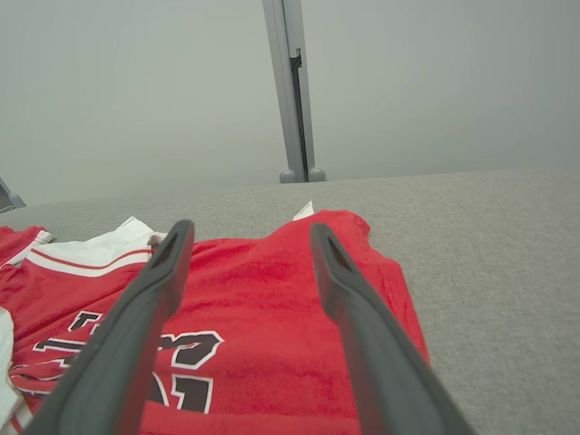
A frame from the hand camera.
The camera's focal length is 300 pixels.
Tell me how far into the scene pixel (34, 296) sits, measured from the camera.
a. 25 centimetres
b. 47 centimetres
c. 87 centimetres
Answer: a
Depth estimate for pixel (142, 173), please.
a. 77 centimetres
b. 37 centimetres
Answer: a
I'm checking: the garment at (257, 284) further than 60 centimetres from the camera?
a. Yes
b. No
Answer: b
